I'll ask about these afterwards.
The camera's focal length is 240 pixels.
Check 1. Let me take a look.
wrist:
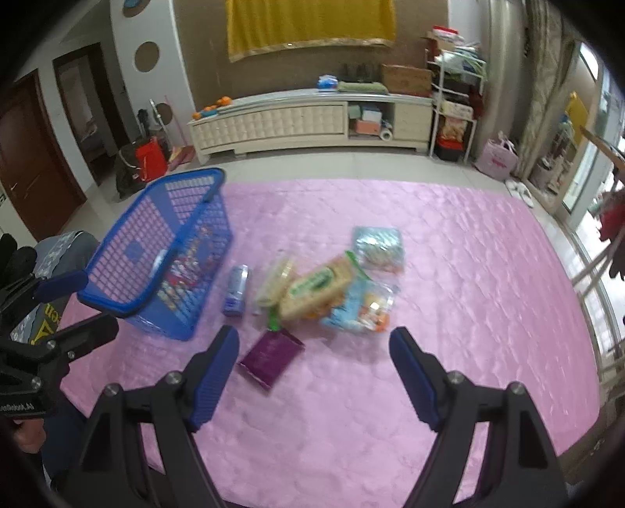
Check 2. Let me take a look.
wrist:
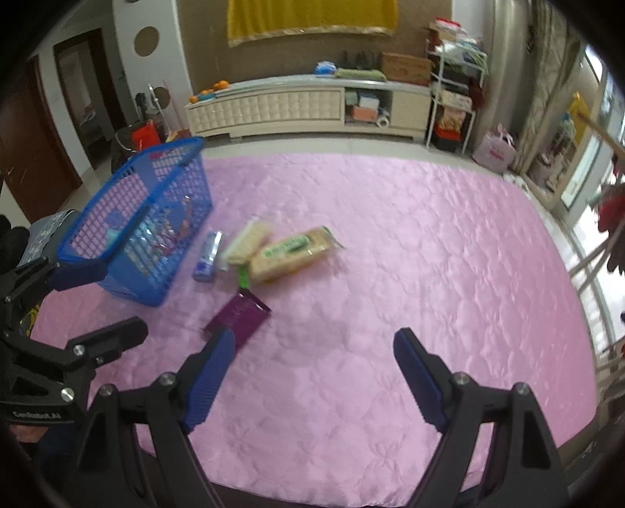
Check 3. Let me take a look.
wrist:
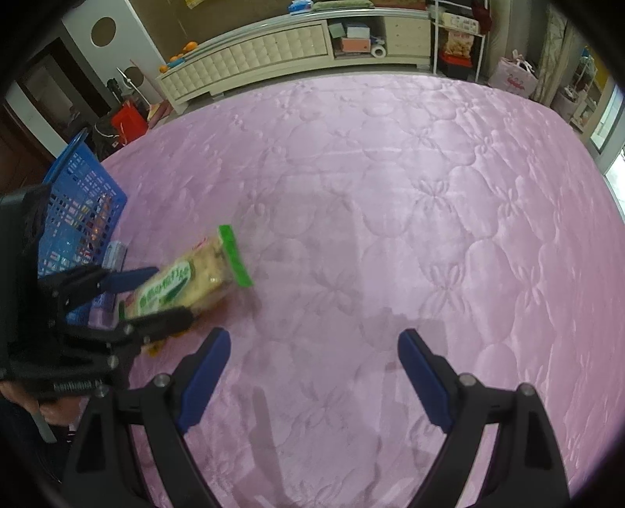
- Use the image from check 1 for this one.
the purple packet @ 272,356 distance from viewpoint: 0.9 ft.
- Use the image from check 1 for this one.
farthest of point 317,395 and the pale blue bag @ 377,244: The pale blue bag @ 377,244.
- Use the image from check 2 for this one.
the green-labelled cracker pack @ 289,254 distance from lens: 1.0 ft.
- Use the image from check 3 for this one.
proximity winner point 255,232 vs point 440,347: Point 440,347.
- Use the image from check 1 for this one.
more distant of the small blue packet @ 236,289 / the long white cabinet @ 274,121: The long white cabinet.
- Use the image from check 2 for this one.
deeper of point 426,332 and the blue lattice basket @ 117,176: The blue lattice basket @ 117,176.
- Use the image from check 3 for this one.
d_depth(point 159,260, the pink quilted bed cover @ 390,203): 0.1 ft.
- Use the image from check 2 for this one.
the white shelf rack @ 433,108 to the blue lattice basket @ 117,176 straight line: 5.5 ft.
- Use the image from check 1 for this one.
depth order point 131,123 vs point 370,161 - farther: Point 131,123.
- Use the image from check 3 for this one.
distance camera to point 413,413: 0.4 ft.
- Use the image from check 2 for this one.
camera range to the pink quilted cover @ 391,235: 1.1 ft.
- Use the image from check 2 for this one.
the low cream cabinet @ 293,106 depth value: 4.3 ft.
